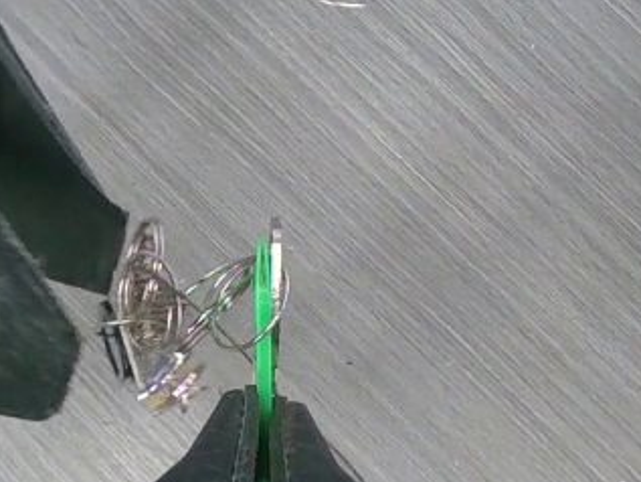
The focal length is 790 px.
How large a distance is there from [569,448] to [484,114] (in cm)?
19.2

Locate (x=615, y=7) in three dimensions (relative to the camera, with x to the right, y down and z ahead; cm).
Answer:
(17.3, -13.6, 48.9)

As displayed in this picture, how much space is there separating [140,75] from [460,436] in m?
0.27

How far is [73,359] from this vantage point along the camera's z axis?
0.367 feet

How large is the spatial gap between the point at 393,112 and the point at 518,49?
3.31 inches

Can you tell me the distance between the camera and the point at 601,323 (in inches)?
17.48

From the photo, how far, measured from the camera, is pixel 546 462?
423 mm

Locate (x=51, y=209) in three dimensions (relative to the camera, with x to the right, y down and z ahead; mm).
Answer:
(-51, -6, 150)

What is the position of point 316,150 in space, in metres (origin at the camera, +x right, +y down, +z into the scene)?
(-0.003, -0.049, 0.450)

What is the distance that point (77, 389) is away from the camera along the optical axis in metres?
0.41

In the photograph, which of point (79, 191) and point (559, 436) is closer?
point (79, 191)

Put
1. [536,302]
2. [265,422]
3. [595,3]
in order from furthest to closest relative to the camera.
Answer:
[595,3], [536,302], [265,422]

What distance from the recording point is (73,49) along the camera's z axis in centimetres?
44.8

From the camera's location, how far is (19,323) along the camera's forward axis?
10.6 cm

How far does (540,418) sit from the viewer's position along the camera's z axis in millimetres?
428

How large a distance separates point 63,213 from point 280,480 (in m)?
0.08

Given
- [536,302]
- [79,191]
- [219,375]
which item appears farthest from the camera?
[536,302]

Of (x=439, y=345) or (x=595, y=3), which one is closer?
(x=439, y=345)

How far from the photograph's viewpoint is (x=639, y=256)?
1.494 ft

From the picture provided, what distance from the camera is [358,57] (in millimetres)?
465

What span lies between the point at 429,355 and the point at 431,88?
15.2cm

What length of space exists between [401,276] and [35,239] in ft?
1.00

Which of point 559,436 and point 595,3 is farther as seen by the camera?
point 595,3
